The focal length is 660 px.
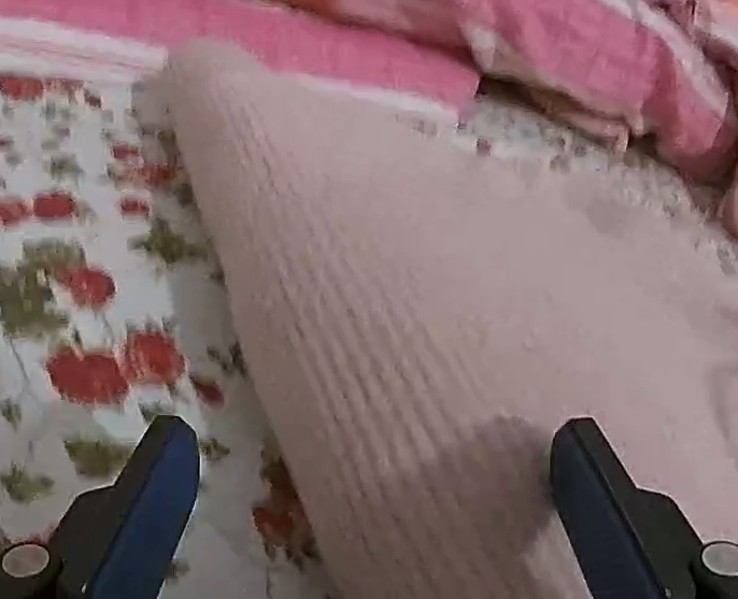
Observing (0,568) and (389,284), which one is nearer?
(0,568)

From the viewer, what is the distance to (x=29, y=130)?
24.0 cm

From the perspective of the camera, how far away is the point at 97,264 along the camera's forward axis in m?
0.206

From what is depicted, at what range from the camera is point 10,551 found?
0.075 m

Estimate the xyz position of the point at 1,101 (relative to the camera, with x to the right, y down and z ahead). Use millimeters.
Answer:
(-159, -83, 245)

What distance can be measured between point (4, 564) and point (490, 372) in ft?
0.365

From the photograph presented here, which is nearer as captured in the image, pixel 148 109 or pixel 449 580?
pixel 449 580

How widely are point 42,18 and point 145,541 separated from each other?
0.287 meters

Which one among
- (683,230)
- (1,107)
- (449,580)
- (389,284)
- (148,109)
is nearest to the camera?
(449,580)

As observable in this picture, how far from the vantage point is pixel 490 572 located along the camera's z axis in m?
0.117

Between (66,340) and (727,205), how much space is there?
593mm

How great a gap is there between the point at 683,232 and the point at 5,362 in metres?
0.471

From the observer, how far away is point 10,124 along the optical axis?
0.778 feet

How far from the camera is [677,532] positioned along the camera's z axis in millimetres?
83

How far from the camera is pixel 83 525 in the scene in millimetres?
83

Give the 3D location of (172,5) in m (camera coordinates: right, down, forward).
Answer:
(-0.110, -0.162, 0.332)

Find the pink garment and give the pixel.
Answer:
[472,330]

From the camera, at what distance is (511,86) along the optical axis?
21.24 inches
